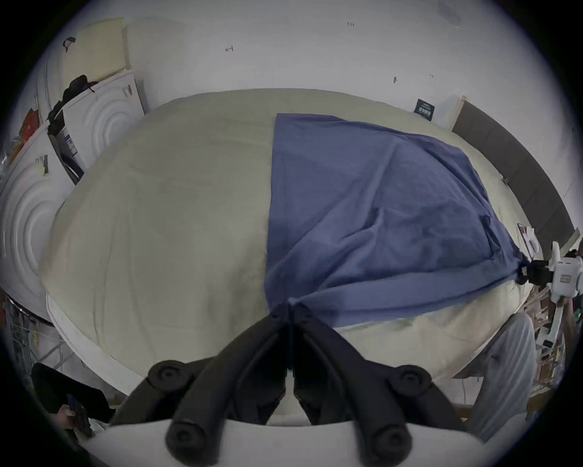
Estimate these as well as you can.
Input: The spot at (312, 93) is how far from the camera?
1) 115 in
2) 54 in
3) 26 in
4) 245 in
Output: 3)
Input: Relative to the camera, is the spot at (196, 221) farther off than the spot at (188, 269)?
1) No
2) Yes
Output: 2)
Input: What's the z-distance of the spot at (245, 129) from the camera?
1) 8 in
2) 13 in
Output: 2)
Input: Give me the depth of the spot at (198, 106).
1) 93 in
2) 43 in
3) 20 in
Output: 3)
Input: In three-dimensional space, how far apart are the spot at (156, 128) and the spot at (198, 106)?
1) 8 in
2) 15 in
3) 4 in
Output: 1)
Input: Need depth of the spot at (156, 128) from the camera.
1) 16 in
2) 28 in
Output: 1)
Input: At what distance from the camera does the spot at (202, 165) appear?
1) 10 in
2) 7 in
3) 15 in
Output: 1)
